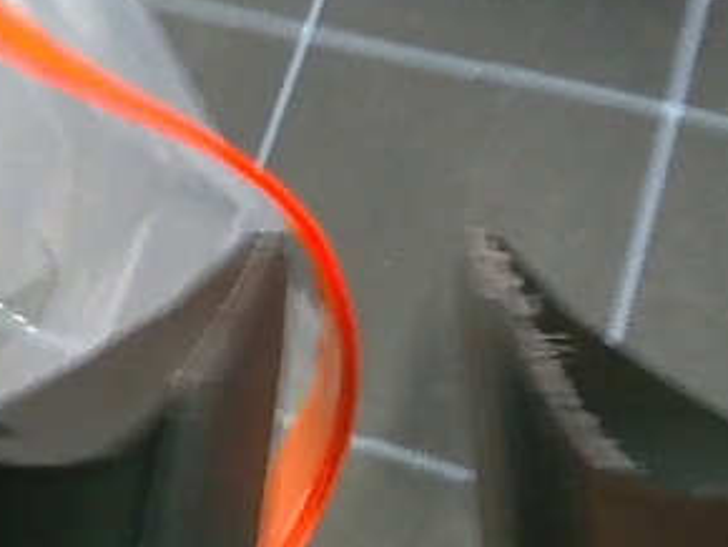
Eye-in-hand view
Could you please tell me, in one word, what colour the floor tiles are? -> Grey
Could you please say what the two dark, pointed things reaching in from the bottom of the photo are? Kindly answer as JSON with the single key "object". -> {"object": "gripper jaws"}
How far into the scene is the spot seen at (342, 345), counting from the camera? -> approx. 26.8 cm
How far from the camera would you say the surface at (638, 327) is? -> approx. 25.4 cm
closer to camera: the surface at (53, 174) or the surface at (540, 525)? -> the surface at (540, 525)
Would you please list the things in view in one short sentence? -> In view are two gripper jaws, a curved orange strip, a pale translucent plastic-like item and a tiled floor.
